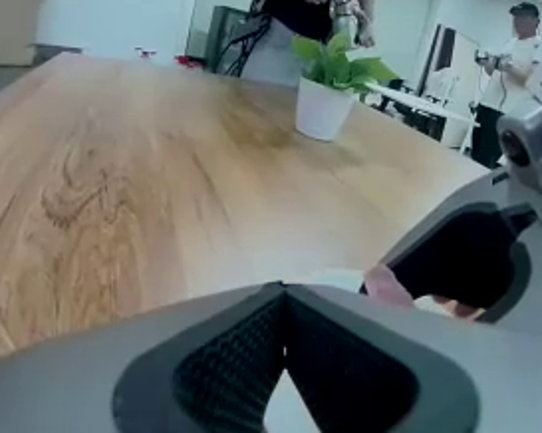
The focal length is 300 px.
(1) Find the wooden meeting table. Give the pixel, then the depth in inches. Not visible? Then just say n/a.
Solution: [108, 201], 9 inches
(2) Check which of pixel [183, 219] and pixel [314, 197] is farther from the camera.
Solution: Pixel [314, 197]
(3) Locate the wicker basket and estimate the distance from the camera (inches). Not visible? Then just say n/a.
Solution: n/a
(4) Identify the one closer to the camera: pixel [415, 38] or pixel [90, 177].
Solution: Pixel [90, 177]
